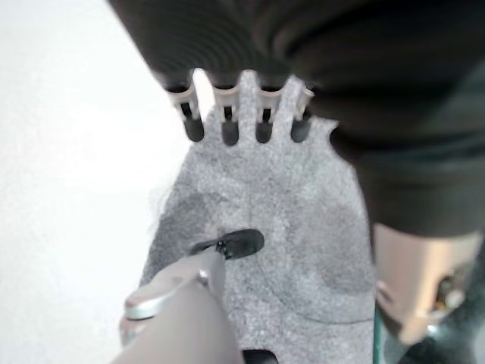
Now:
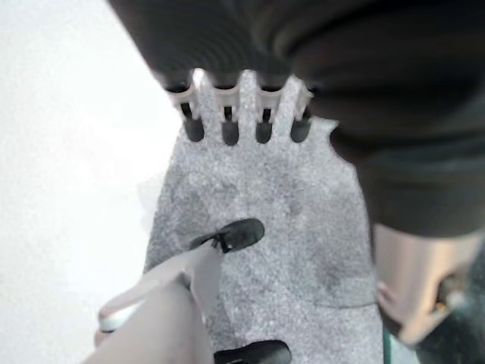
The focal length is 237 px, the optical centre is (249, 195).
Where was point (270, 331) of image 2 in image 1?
[260, 340]
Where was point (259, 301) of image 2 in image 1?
[252, 310]
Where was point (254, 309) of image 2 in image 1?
[246, 317]
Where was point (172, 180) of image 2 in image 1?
[181, 185]
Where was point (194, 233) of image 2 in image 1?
[196, 238]
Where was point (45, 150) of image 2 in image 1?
[62, 145]
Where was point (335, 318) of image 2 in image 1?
[323, 332]
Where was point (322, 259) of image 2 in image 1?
[315, 274]
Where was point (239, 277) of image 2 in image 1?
[235, 285]
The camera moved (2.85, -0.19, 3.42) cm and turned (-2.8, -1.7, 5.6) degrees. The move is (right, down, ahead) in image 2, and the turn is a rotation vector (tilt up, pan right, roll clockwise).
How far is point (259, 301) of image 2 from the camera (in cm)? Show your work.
Match in image 1: (252, 310)
Lens distortion: small
With the camera's turn undone = (252, 310) rotated by (2.8, 1.7, -5.6) degrees = (269, 295)
Parallax in x = 269 - 259 = 10 px
Pixels from centre = 269 - 249 = 20 px
Depth = (focal length × move right - pixels from centre × move ahead) / parallax = (237 × 2.85 - 20 × 3.42) / 10 = (675.45 - 68.4) / 10 = 607.05 / 10 = 60.7 cm
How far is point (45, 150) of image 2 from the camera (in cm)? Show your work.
Match in image 1: (62, 145)
Lens distortion: small
With the camera's turn undone = (62, 145) rotated by (2.8, 1.7, -5.6) degrees = (67, 152)
Parallax in x = 67 - 45 = 22 px
Pixels from centre = 67 - 249 = -182 px
Depth = (focal length × move right - pixels from centre × move ahead) / parallax = (237 × 2.85 - (-182) × 3.42) / 22 = (675.45 - (-622.44)) / 22 = 1297.89 / 22 = 59.0 cm
